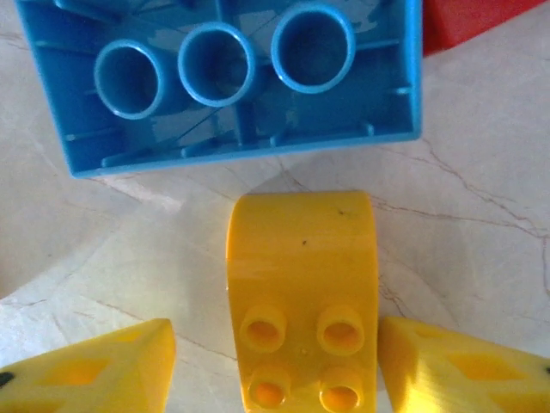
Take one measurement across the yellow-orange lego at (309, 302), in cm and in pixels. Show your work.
Real size ≈ 3.1 cm
Edge pixels: (230, 305), (376, 301)
Apparent size = sqrt((376 - 230)^2 + (305 - 301)^2) = 146 px
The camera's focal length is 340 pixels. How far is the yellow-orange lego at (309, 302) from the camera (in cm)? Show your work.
Depth = focal length * real size / apparent size = 340 * 3.1 / 146 = 7.2 cm
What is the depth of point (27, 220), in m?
0.10
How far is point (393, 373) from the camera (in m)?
0.08
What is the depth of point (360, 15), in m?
0.07
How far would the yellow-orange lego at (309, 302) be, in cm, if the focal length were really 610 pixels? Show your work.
Depth = focal length * real size / apparent size = 610 * 3.1 / 146 = 13.0 cm
